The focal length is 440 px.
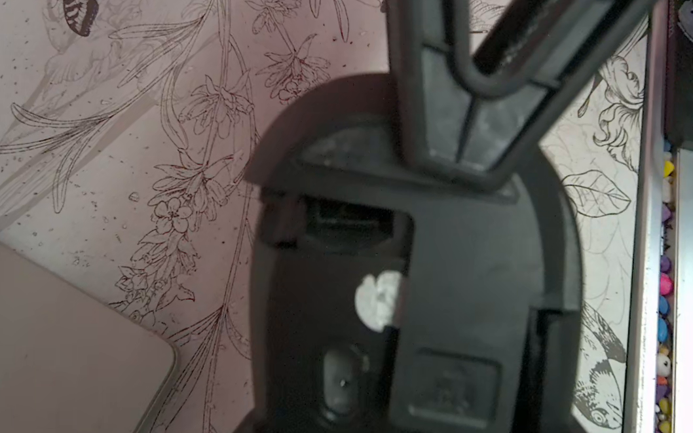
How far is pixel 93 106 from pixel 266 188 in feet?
0.907

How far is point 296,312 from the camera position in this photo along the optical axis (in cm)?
7.5

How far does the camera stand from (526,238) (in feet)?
0.221

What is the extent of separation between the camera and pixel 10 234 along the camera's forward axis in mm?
279

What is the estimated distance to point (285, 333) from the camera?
77 mm

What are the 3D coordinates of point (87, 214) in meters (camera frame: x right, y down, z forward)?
(-0.144, -0.003, 0.278)

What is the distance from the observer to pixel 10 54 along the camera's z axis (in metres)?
0.323

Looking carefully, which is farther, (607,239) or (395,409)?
(607,239)

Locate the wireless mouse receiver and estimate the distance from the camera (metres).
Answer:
(348, 223), 0.075 metres

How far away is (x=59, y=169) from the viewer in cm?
28.9

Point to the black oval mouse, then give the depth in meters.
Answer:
[457,290], 0.070 meters

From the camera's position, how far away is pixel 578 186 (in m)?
0.250

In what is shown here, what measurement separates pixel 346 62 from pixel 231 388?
0.636ft

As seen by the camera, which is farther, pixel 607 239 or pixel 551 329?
pixel 607 239

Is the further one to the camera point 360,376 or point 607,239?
point 607,239

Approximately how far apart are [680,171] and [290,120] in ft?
0.903

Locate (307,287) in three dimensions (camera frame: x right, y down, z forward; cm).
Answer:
(-0.6, 1.1, 7.4)

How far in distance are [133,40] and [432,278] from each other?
0.316m

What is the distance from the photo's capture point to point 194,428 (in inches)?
9.15
